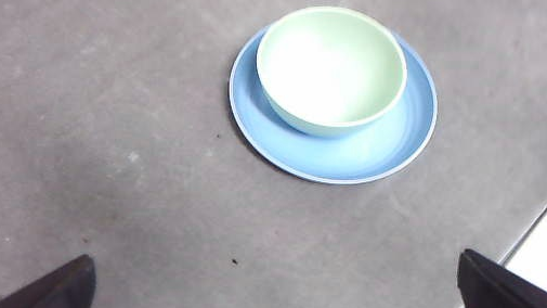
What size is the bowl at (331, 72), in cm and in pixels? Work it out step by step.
True size ≈ 13.7 cm
Edges: (268, 99), (394, 36)
Apparent size = sqrt((394 - 268)^2 + (99 - 36)^2) = 141 px
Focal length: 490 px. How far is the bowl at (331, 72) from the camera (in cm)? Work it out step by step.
Depth = focal length * true size / apparent size = 490 * 13.7 / 141 = 47.6 cm
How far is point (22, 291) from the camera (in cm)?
10.1
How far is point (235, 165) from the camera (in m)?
0.450
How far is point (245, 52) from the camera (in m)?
0.489
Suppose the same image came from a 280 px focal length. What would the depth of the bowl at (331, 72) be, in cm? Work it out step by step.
Depth = focal length * true size / apparent size = 280 * 13.7 / 141 = 27.2 cm
